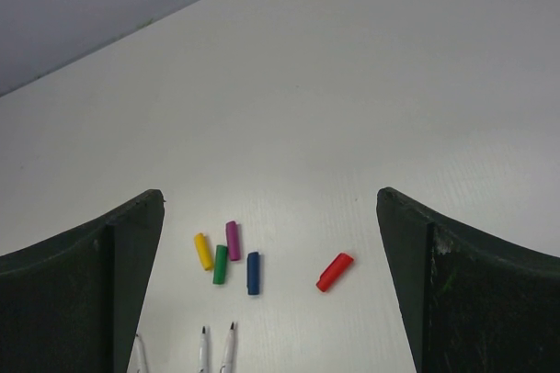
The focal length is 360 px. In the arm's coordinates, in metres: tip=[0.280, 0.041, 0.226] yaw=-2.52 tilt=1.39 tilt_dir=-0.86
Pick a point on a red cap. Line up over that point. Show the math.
Red cap: at (342, 262)
Spot straight below the gripper: (377, 274)
Offset right in the image: about -0.028 m
Offset up in the image: about 0.011 m
Image right, in the arm's axes = (cos(yaw), sin(yaw)) = (cos(-2.52), sin(-2.52)) = (-0.813, -0.582)
Image up, in the arm's axes = (-sin(yaw), cos(yaw)) = (0.582, -0.813)
Move = offset right * image right + offset up * image up = -0.028 * (-0.813, -0.582) + 0.011 * (0.582, -0.813) = (0.029, 0.007) m
New position = tip + move = (0.280, 0.041) + (0.029, 0.007) = (0.309, 0.048) m
Distance to move = sqrt(0.029^2 + 0.007^2) = 0.030 m
Already lined up (within 0.02 m)? 0.030 >= 0.02, so no
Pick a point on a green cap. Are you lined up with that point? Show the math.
Green cap: at (220, 272)
Spot straight below the gripper: (377, 274)
Offset right in the image: about -0.160 m
Offset up in the image: about 0.012 m
Image right, in the arm's axes = (cos(yaw), sin(yaw)) = (cos(-2.52), sin(-2.52)) = (-0.813, -0.582)
Image up, in the arm's axes = (-sin(yaw), cos(yaw)) = (0.582, -0.813)
Move = offset right * image right + offset up * image up = -0.160 * (-0.813, -0.582) + 0.012 * (0.582, -0.813) = (0.137, 0.083) m
New position = tip + move = (0.280, 0.041) + (0.137, 0.083) = (0.417, 0.124) m
Distance to move = sqrt(0.137^2 + 0.083^2) = 0.160 m
Lined up (within 0.02 m)? 0.160 >= 0.02, so no
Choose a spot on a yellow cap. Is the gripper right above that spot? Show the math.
Yellow cap: at (205, 255)
Spot straight below the gripper: (377, 274)
Offset right in the image: about -0.182 m
Offset up in the image: about 0.032 m
Image right, in the arm's axes = (cos(yaw), sin(yaw)) = (cos(-2.52), sin(-2.52)) = (-0.813, -0.582)
Image up, in the arm's axes = (-sin(yaw), cos(yaw)) = (0.582, -0.813)
Move = offset right * image right + offset up * image up = -0.182 * (-0.813, -0.582) + 0.032 * (0.582, -0.813) = (0.167, 0.080) m
New position = tip + move = (0.280, 0.041) + (0.167, 0.080) = (0.447, 0.121) m
Distance to move = sqrt(0.167^2 + 0.080^2) = 0.185 m
Lined up (within 0.02 m)? 0.185 >= 0.02, so no
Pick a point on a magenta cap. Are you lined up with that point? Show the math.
Magenta cap: at (232, 231)
Spot straight below the gripper: (377, 274)
Offset right in the image: about -0.147 m
Offset up in the image: about 0.055 m
Image right, in the arm's axes = (cos(yaw), sin(yaw)) = (cos(-2.52), sin(-2.52)) = (-0.813, -0.582)
Image up, in the arm's axes = (-sin(yaw), cos(yaw)) = (0.582, -0.813)
Move = offset right * image right + offset up * image up = -0.147 * (-0.813, -0.582) + 0.055 * (0.582, -0.813) = (0.152, 0.041) m
New position = tip + move = (0.280, 0.041) + (0.152, 0.041) = (0.432, 0.082) m
Distance to move = sqrt(0.152^2 + 0.041^2) = 0.157 m
Lined up (within 0.02 m)? 0.157 >= 0.02, so no
